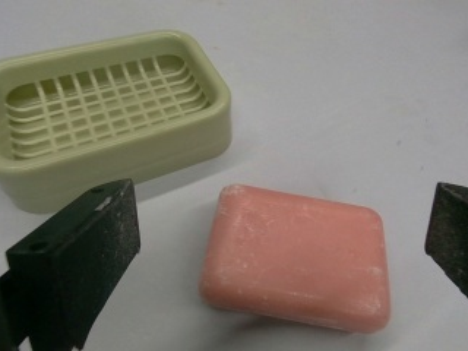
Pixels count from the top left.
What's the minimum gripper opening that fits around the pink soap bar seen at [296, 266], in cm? Roughly 5.0 centimetres
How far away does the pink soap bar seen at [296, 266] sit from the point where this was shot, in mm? Roughly 125 millimetres
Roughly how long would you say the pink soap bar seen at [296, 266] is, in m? Roughly 0.073 metres
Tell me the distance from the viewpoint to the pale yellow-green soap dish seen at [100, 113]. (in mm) Roughly 177 millimetres
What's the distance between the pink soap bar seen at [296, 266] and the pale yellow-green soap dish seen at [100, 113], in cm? Roughly 13.5 centimetres
